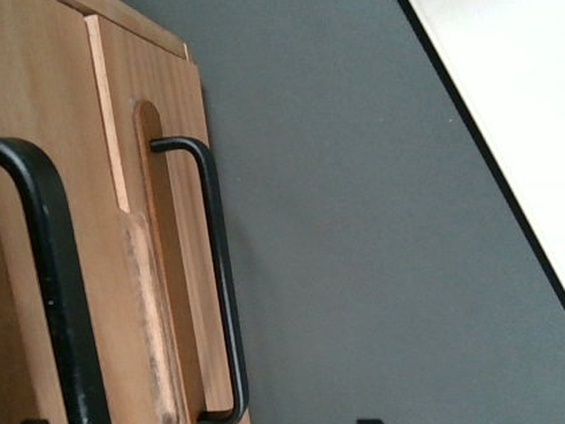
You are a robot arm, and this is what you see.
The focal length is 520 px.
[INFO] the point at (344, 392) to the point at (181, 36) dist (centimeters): 30.7
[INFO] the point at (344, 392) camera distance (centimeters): 41.4
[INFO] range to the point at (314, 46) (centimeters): 38.6
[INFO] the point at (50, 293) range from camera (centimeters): 13.0
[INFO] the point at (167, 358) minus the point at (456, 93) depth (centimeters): -10.2
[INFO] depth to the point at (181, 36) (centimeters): 39.9
